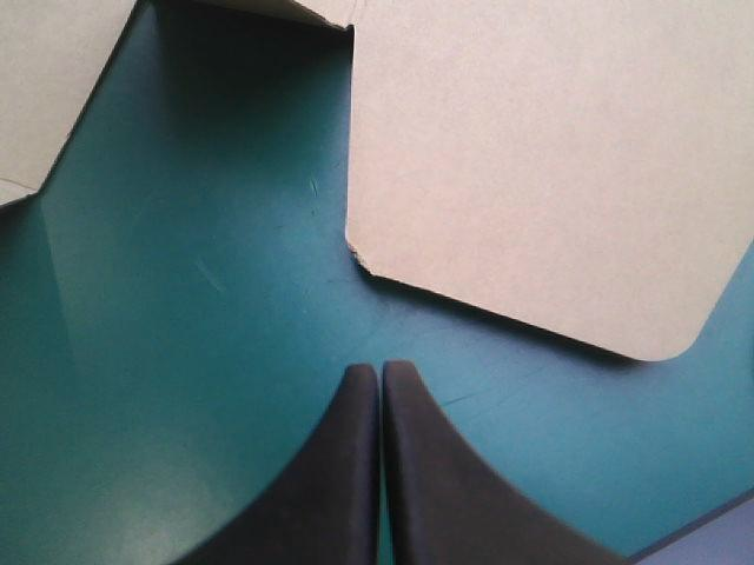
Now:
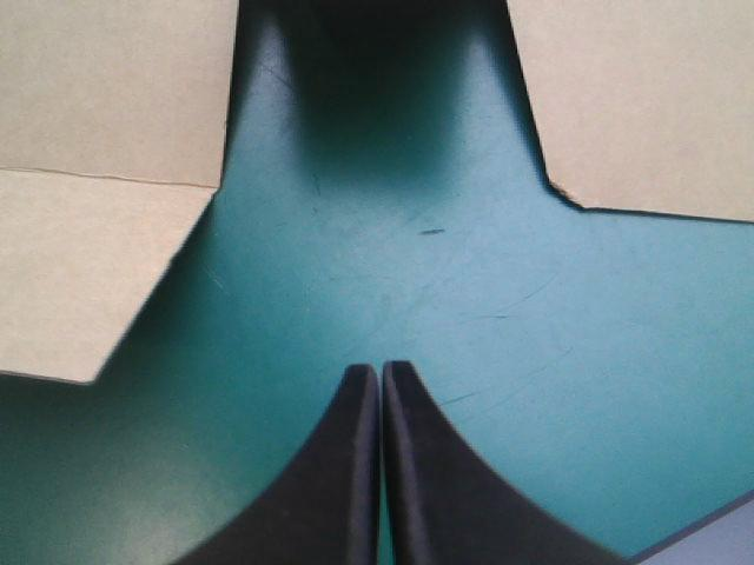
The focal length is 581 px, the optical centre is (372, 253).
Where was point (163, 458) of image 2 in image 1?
[161, 460]
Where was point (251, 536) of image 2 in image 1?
on the gripper
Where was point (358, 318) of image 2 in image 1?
[356, 320]
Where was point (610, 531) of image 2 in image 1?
[606, 532]
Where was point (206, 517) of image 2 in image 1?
[205, 518]
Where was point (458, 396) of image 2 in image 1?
[455, 397]
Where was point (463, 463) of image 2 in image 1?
on the gripper
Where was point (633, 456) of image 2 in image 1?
[629, 457]
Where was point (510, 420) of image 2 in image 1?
[507, 422]
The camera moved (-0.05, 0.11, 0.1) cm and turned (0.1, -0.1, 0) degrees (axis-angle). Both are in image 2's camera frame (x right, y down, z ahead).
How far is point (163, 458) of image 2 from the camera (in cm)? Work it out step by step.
Match in image 1: (161, 460)
Lens distortion: small
Without the rotation = (161, 460) rotated by (-0.1, 0.1, 0) degrees = (162, 461)
Shift in y = 461 - 458 = 3 px, too small to triangulate
Estimated depth ~ 20.4 cm
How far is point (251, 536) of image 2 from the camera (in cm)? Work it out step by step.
Match in image 1: it moves with the camera, so can't triangulate
Estimated depth ~ 6.4 cm
